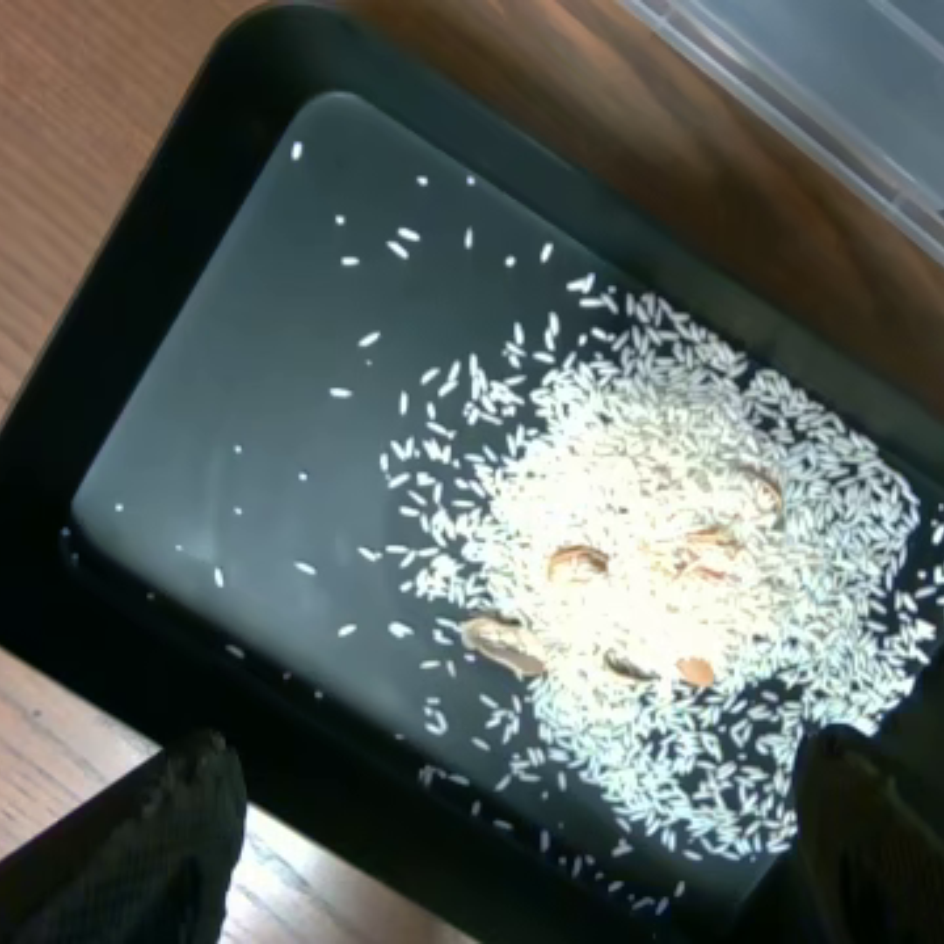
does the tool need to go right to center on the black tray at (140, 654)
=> No
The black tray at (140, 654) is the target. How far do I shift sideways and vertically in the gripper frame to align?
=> Left 4.4 inches, down 3.6 inches
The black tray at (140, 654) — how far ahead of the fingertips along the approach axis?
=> 5.4 inches
